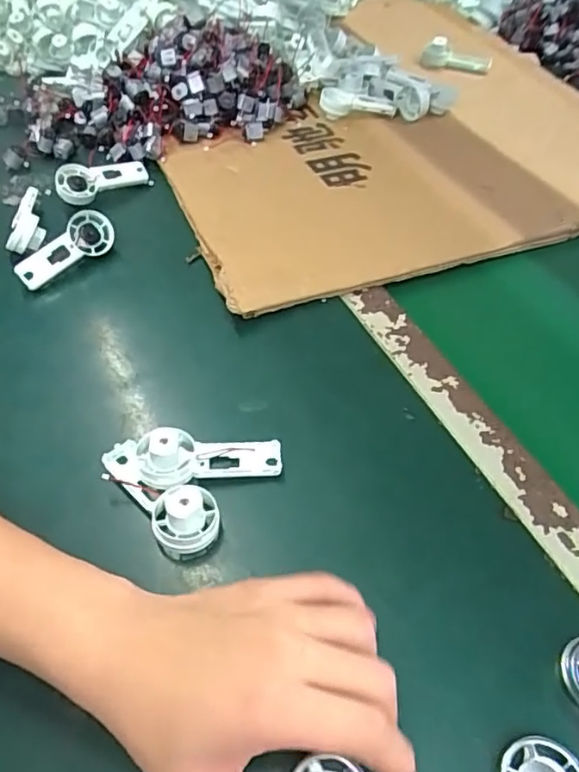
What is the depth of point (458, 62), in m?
0.764
